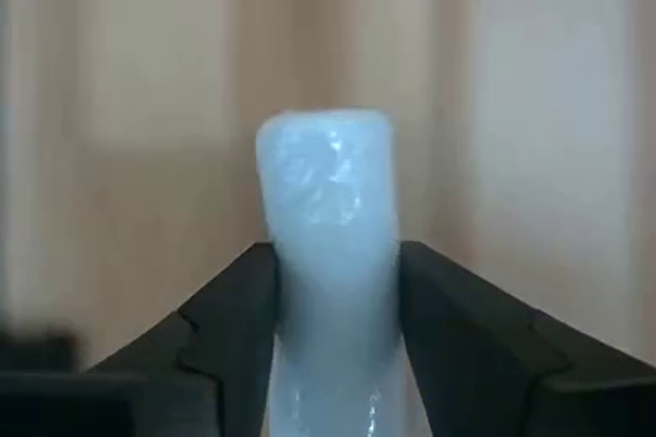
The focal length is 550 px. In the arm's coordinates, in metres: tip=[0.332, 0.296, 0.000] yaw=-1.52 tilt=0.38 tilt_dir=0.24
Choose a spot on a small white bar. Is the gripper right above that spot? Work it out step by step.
Small white bar: at (327, 241)
Going straight down, the gripper lands at: (337, 263)
Gap right in the image ≈ -0.003 m
Gap up in the image ≈ 0.005 m
Image right, in the arm's axes = (cos(yaw), sin(yaw)) = (cos(-1.52), sin(-1.52)) = (0.051, -0.999)
Image up, in the arm's axes = (-sin(yaw), cos(yaw)) = (0.999, 0.051)
Move = gap right · image right + gap up · image up = -0.003 · (0.051, -0.999) + 0.005 · (0.999, 0.051) = (0.005, 0.003) m
Target = tip + move = (0.332, 0.296) + (0.005, 0.003) = (0.337, 0.299) m
Distance to move = √(0.005² + 0.003²) = 0.006 m
Lined up (within 0.02 m)? 0.006 < 0.02, so yes
